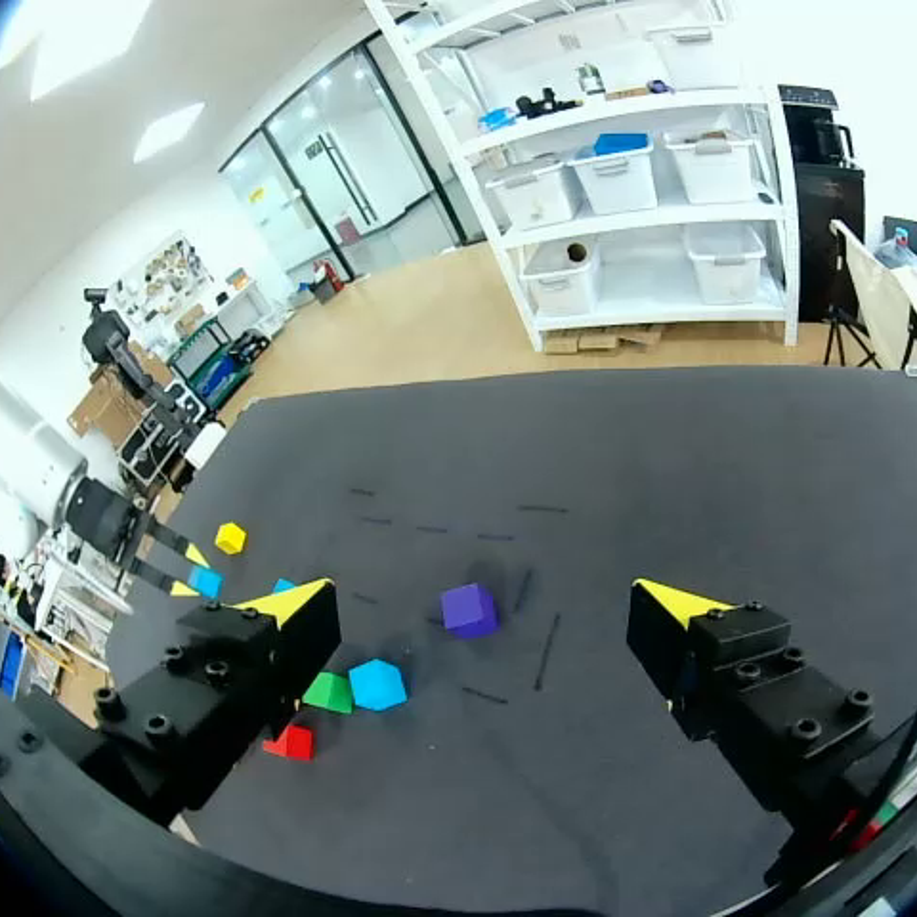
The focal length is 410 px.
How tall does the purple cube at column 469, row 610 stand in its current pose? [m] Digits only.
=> 0.030
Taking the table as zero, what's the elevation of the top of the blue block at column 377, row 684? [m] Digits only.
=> 0.029
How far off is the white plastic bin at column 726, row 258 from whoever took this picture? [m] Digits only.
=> 1.169
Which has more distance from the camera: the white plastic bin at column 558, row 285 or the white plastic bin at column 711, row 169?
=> white plastic bin at column 558, row 285
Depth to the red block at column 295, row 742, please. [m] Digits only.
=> 0.234
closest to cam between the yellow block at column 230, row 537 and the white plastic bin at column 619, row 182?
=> yellow block
